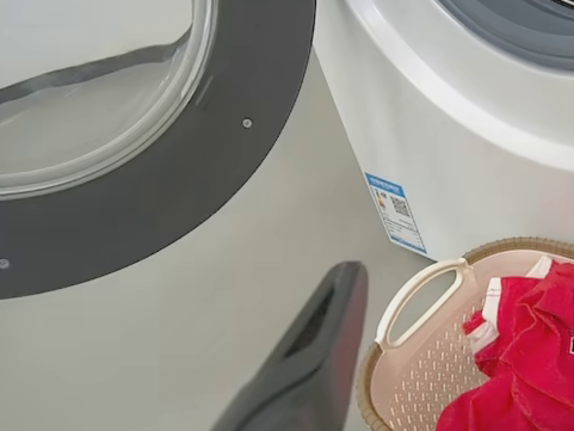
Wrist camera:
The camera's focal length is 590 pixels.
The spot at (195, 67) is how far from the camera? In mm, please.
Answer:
492 millimeters.
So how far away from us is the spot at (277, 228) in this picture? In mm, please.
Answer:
The spot at (277, 228) sits about 963 millimeters away.
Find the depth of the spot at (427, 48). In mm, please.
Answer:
It's 515 millimeters away.
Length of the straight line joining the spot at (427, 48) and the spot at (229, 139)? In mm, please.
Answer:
roughly 188 millimeters
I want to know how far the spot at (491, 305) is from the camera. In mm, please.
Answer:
Its depth is about 486 millimeters.
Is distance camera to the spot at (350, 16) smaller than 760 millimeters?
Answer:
Yes
